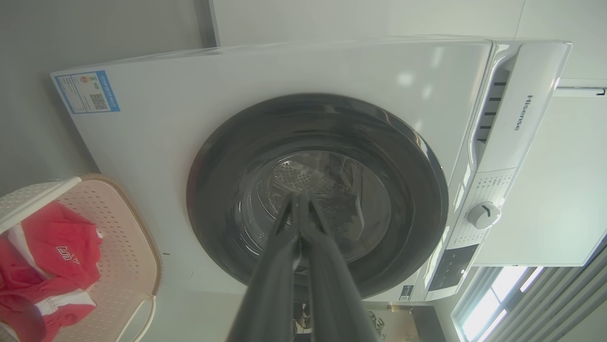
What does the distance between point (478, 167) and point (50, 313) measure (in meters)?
0.70

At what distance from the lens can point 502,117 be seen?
36.9 centimetres

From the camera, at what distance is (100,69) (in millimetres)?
373

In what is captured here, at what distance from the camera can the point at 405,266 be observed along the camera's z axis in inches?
18.22

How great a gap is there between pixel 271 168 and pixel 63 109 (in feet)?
1.39

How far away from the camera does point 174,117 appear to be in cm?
40.1

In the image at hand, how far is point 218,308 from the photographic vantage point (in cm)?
108.5

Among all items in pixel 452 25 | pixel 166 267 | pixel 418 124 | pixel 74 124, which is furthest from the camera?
pixel 452 25

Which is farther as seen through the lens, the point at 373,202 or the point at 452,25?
the point at 452,25

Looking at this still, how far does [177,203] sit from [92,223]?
15.2cm

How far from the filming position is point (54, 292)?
32.2cm

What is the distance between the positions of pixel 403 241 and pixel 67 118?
701mm

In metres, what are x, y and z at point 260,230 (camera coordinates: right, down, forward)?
(-0.094, 0.103, 0.508)

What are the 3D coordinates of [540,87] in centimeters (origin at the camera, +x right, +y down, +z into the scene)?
(37.1, -15.0, 34.7)

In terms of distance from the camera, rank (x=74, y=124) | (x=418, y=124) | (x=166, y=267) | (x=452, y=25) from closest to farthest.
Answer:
(x=418, y=124) → (x=74, y=124) → (x=166, y=267) → (x=452, y=25)

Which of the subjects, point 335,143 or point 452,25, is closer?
point 335,143

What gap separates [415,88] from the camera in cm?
34.6

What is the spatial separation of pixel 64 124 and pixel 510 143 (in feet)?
2.71

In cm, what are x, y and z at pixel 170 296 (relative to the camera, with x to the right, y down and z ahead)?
(-43.2, 36.5, 74.7)

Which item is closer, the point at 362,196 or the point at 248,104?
the point at 248,104

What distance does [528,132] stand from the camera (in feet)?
1.26

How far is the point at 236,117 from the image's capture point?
0.36 m

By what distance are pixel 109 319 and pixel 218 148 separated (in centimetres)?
39.3
